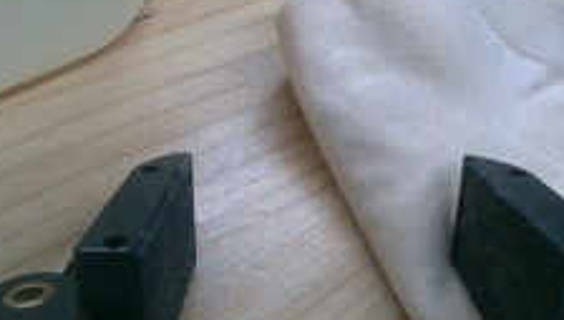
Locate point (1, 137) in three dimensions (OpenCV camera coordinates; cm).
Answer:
(-6.0, -0.5, 11.5)

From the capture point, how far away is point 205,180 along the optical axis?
0.116 metres

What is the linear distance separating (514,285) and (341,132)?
1.51 inches

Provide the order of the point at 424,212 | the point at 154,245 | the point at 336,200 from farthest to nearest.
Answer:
the point at 336,200 → the point at 424,212 → the point at 154,245

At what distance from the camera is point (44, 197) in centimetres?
10.9

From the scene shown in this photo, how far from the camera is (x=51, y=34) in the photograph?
0.111 metres

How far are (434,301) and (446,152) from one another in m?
0.026

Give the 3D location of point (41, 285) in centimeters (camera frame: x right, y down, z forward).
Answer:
(-2.9, 1.5, 6.5)

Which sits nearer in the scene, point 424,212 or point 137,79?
point 424,212

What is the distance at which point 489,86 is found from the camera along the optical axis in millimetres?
101

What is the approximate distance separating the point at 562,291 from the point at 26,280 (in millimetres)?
64

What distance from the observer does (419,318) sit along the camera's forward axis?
3.79 inches

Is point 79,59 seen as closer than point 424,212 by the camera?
No

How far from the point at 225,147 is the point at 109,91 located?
3.0cm

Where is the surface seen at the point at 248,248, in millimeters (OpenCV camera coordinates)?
(-7, 18, 110)

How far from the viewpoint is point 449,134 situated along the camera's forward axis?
0.098 metres

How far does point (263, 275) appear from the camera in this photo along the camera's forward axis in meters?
0.108

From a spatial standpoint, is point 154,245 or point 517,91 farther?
point 517,91

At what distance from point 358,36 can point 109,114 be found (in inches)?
2.29

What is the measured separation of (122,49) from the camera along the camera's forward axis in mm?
130

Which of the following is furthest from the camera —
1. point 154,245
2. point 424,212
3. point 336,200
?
point 336,200

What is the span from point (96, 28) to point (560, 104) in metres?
0.095

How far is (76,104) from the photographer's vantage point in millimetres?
121
